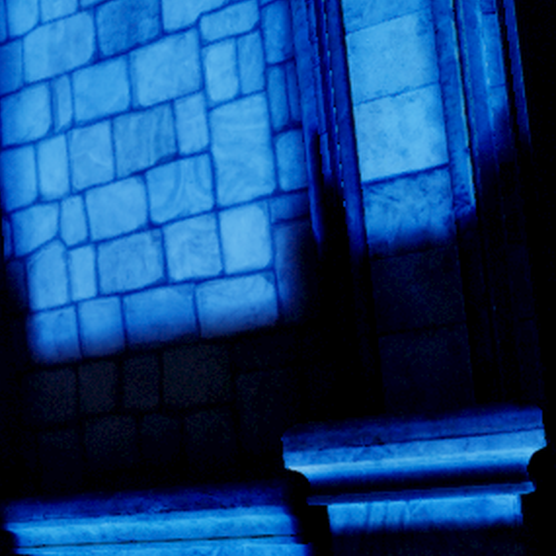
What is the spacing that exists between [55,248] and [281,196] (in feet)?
4.90

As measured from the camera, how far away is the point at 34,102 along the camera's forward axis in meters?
4.27

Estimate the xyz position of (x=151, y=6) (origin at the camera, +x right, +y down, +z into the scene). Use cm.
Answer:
(-65, -145, 396)

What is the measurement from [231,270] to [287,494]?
1262 mm

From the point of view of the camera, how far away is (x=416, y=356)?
249cm

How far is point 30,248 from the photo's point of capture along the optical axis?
4.12m

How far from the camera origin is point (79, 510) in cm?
321

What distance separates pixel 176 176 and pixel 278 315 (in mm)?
1006

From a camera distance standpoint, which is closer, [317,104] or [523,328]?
[523,328]

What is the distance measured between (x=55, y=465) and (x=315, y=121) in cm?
244

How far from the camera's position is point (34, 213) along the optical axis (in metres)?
4.15

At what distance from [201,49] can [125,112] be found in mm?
564

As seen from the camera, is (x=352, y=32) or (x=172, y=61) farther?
(x=172, y=61)

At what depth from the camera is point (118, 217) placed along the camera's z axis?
12.6 feet

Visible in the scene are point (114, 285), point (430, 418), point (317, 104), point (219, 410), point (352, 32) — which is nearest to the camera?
point (430, 418)

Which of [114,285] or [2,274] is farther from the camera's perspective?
[2,274]

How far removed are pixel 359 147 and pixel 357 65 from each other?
35cm

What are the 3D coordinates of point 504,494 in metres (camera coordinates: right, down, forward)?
(0.80, 0.76, 2.02)

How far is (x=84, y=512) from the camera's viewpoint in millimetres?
3191

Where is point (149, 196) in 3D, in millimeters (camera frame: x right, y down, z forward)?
(-678, -414, 3762)

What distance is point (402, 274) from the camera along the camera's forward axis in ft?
8.47

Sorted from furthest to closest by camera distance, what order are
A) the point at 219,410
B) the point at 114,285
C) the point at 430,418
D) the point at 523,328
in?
the point at 114,285 > the point at 219,410 > the point at 523,328 > the point at 430,418

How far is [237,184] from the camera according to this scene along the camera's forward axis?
3.49 m
